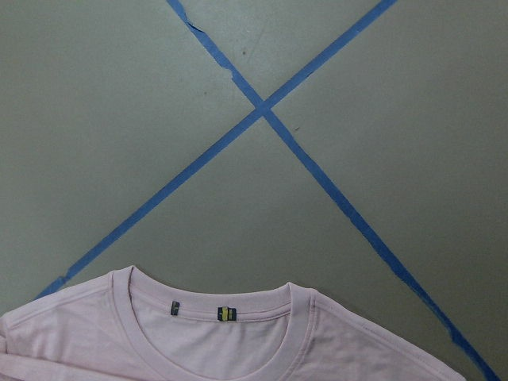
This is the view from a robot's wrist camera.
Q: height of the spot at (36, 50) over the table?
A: 0.0 cm.
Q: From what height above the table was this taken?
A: 33.2 cm.
